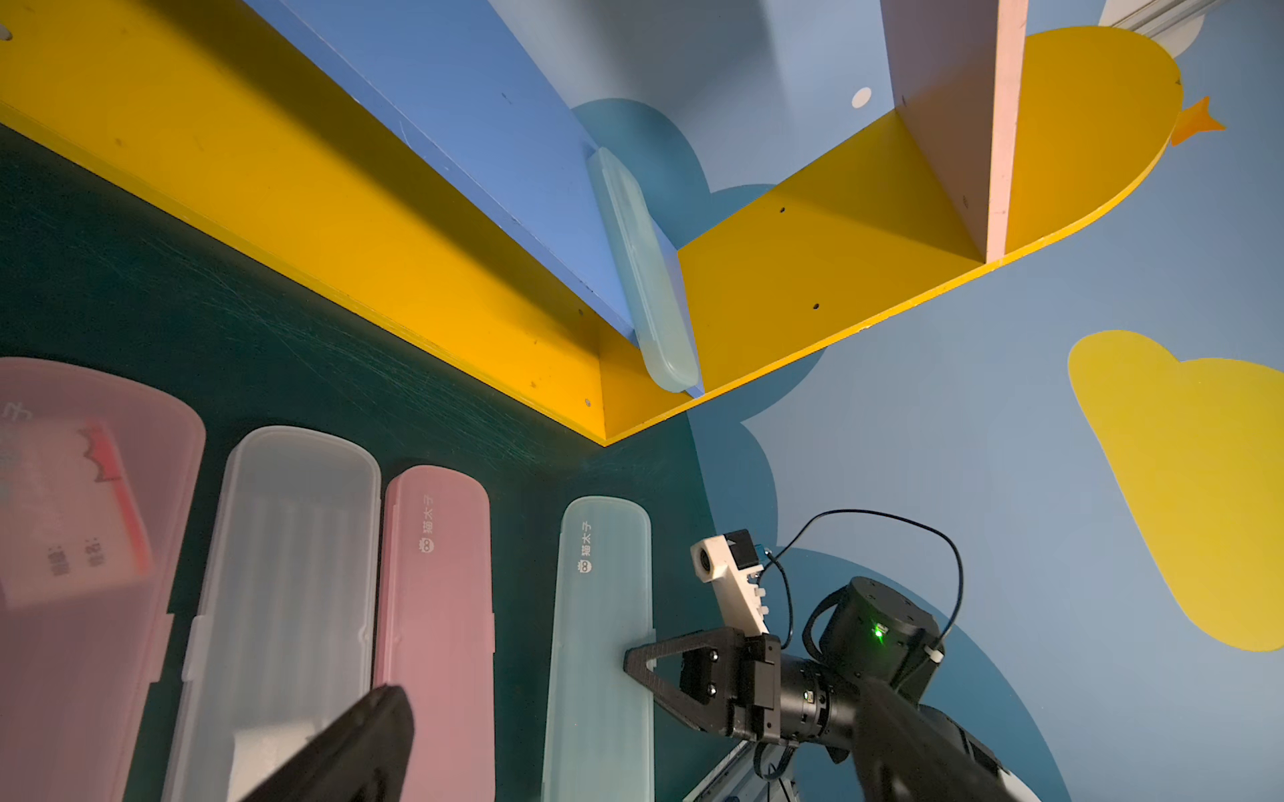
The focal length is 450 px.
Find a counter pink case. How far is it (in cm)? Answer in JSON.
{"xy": [435, 641], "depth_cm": 28.6}
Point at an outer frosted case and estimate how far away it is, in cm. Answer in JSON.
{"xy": [278, 641], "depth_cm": 22.2}
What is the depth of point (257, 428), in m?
0.254
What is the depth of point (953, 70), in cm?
28.4
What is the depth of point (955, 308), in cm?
67.1
